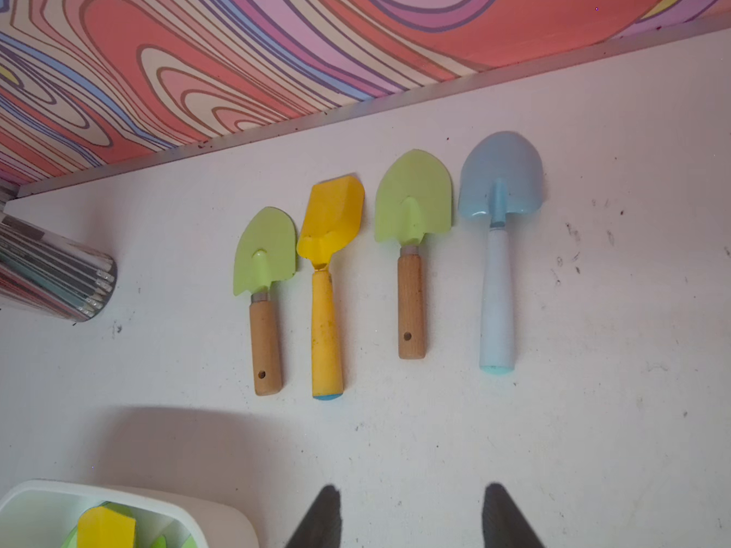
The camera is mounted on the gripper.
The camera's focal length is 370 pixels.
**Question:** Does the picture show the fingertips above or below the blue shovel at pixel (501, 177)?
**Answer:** Below.

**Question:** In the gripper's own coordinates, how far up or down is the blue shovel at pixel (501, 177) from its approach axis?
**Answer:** 3.6 cm up.

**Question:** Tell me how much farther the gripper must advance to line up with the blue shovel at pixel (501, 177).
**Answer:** 25.1 cm.

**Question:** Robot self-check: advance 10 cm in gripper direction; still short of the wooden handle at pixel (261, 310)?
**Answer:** Yes.

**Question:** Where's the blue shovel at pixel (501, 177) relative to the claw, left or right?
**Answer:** Right.

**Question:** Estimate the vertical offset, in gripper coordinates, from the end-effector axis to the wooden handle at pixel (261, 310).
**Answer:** 7.3 cm down.

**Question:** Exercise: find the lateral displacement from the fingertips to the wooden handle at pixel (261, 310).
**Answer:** 13.9 cm left.

